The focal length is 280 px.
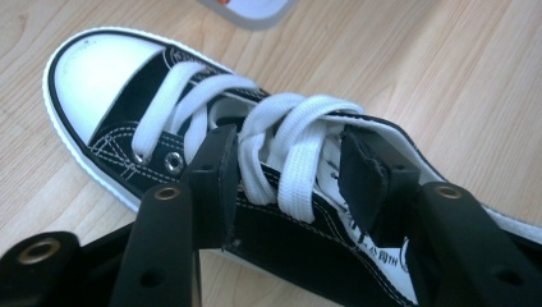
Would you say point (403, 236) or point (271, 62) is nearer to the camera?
point (403, 236)

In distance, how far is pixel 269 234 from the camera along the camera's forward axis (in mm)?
109

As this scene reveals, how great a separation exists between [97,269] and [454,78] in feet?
0.762

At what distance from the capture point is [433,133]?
186mm

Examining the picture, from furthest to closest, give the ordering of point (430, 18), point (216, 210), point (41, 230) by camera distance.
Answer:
point (430, 18)
point (41, 230)
point (216, 210)

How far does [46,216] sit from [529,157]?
12.03 inches

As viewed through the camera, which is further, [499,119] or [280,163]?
[499,119]

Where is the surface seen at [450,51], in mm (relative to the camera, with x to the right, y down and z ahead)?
(133, -75, 203)

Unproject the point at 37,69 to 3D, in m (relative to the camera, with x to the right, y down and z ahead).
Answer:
(-0.150, -0.054, 0.177)

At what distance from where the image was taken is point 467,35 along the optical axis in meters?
0.208

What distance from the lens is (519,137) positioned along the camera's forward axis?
190 mm

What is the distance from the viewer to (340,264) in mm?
108

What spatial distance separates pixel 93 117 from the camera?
12.3 centimetres

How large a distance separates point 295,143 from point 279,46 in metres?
0.114

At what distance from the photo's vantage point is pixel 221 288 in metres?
0.153

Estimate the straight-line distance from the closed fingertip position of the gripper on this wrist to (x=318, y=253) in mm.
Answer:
46

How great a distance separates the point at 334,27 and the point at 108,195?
187 millimetres

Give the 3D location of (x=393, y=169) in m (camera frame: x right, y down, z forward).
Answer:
(0.033, 0.004, 0.075)

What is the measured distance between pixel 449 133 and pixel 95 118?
0.209 meters

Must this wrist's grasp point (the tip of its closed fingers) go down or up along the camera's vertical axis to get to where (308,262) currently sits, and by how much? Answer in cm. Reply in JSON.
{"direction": "down", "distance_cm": 4.7}

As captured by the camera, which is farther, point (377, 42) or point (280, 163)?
point (377, 42)

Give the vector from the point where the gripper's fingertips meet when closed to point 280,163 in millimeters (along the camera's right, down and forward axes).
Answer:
(-1, 8, 2)

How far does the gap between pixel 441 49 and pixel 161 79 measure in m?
0.196

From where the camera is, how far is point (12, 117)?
0.168 metres

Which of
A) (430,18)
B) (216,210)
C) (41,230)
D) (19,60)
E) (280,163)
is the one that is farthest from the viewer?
(430,18)

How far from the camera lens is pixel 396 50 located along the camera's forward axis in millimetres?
200

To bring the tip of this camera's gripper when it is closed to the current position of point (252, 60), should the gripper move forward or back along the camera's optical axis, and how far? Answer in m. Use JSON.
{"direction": "forward", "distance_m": 0.082}
